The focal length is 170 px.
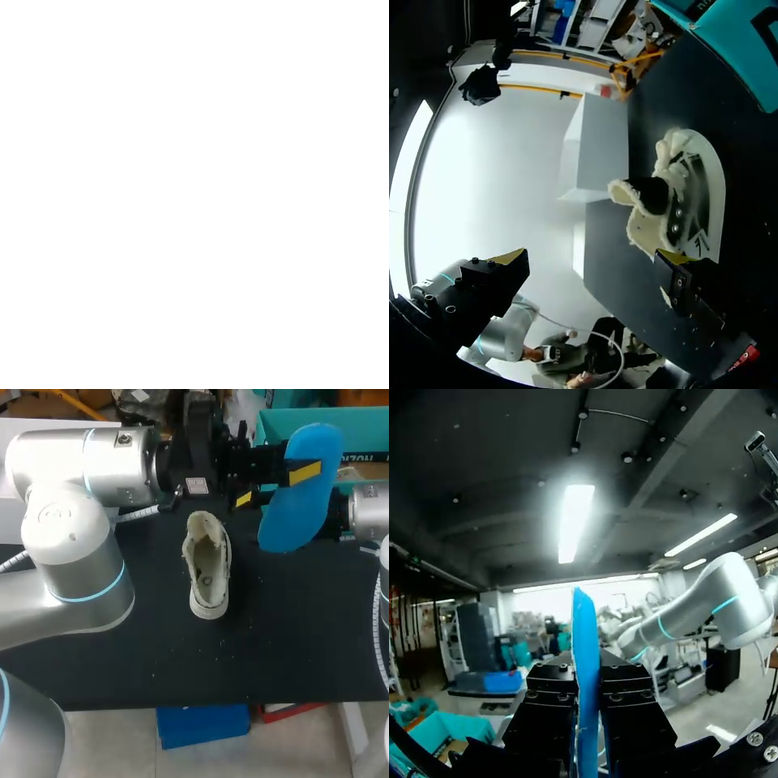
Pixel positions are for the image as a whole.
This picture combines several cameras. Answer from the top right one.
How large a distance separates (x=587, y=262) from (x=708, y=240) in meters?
0.622

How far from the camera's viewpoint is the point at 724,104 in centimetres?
16.0

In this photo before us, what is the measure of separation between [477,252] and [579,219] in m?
1.088

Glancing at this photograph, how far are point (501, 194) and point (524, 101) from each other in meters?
1.103

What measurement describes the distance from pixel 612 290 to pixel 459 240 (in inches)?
62.11

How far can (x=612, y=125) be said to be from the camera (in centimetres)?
45.2

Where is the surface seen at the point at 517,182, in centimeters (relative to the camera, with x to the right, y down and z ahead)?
(-64.2, -11.2, 157.8)

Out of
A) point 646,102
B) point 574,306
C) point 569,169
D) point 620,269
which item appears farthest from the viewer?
point 574,306

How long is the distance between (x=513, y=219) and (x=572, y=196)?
3.816ft

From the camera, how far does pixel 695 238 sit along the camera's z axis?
159 mm

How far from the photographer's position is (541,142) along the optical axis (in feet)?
5.579

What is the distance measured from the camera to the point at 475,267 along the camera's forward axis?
66mm

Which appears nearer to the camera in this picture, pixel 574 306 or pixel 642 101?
pixel 642 101

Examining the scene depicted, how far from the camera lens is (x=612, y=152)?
1.448 ft

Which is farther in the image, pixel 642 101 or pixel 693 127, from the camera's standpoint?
pixel 642 101

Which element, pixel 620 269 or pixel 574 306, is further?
pixel 574 306

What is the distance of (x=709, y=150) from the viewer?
0.179m

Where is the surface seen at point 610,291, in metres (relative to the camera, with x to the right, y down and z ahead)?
(0.081, 0.301, 0.467)

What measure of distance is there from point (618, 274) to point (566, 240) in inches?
48.00

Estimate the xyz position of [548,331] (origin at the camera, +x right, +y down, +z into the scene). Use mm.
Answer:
(-381, 1423, 1342)

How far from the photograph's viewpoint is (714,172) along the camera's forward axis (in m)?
0.171

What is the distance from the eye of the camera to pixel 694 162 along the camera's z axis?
0.180 m

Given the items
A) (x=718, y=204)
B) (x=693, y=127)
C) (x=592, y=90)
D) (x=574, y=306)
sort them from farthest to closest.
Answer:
1. (x=592, y=90)
2. (x=574, y=306)
3. (x=693, y=127)
4. (x=718, y=204)
